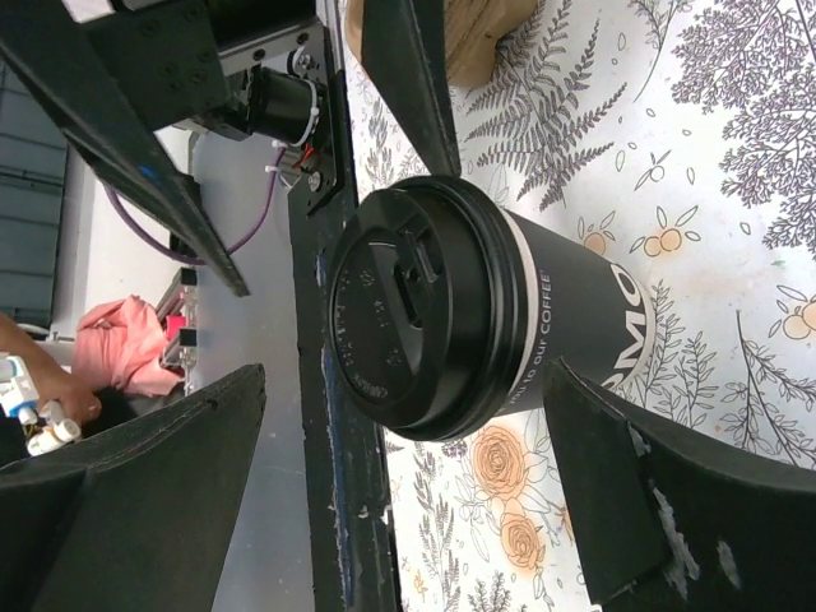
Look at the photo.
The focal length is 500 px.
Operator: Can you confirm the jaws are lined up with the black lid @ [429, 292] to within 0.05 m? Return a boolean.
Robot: true
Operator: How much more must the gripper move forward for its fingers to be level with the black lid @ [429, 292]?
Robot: 0.7 in more.
